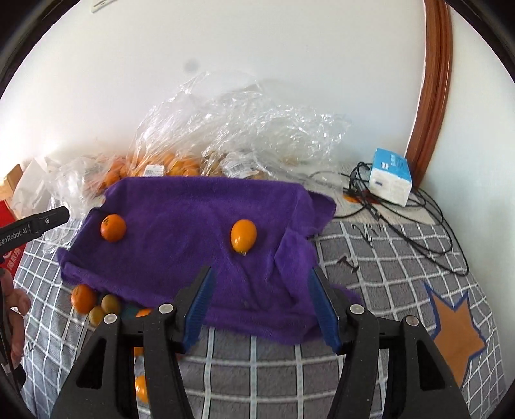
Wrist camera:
Q1. Trimming one side off the image so that the white-blue box at pixel (390, 176) is cut out, which side goes, the left or right?
Options: left | right
A1. right

Q2. To centre the white-blue box at pixel (390, 176) in the shot, which way should the camera pan, right or left?
Options: left | right
A2. right

Q3. On a centred gripper, which side is a bumper pad against the purple towel at pixel (179, 221) least needed, right or left?
Options: left | right
A3. right

